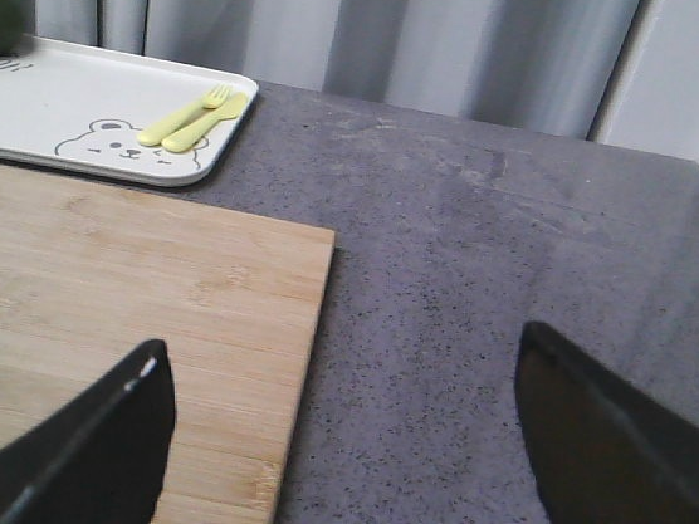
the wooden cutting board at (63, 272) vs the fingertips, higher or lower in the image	higher
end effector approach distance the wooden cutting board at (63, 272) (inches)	8.7
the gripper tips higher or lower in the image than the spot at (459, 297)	lower
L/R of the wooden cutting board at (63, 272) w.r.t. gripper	left
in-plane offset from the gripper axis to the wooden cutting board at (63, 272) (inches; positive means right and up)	-6.3, -3.5
